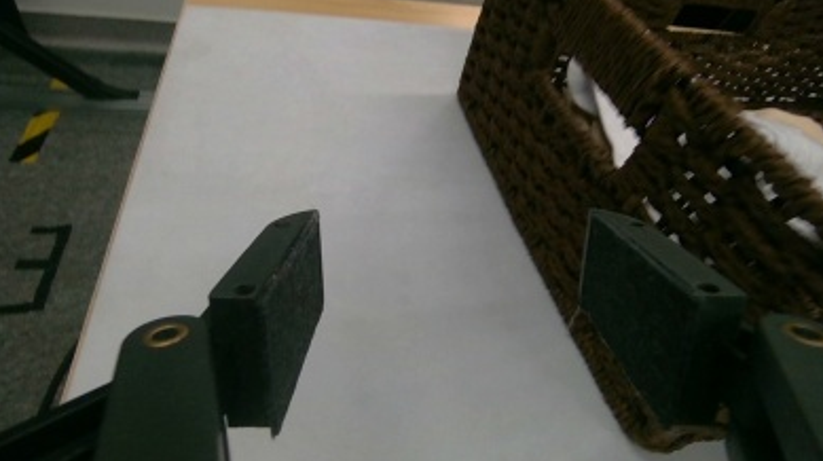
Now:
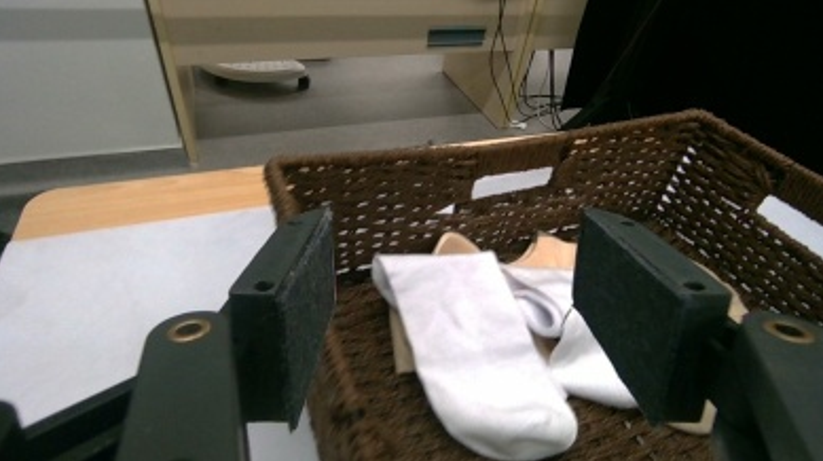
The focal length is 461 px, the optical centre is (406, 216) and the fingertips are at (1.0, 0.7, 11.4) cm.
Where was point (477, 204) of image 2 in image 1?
[672, 35]
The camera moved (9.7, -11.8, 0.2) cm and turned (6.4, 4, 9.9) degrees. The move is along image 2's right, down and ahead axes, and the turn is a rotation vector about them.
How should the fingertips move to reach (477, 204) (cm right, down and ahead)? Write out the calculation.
Match in image 1: (672, 35)
Lens distortion: small
Corrected for the turn = (672, 35) rotated by (-6.4, -4, -9.9) degrees = (594, 60)
Disparity in y = 60 - 204 = -144 px
Pixels from centre = 60 - 216 = -156 px
Depth = (focal length * move down - pixels from centre * move ahead) / disparity = (461 * (-11.8) - (-156) * 0.2) / (-144) = (-5439.8 - (-31.2)) / (-144) = -5408.6 / (-144) = 37.6 cm
Right of the camera = (x - centre x) * depth / focal length = (477 - 406) * 37.6 / 461 = 5.8 cm
Down from the camera = (y - centre y) * depth / focal length = (204 - 216) * 37.6 / 461 = -1.0 cm
Offset = (right, down, depth) - fingertips = (5.8, -1.0, 37.6) - (1.0, 0.7, 11.4) = (4.8, -1.7, 26.2) cm
Between the fingers? no
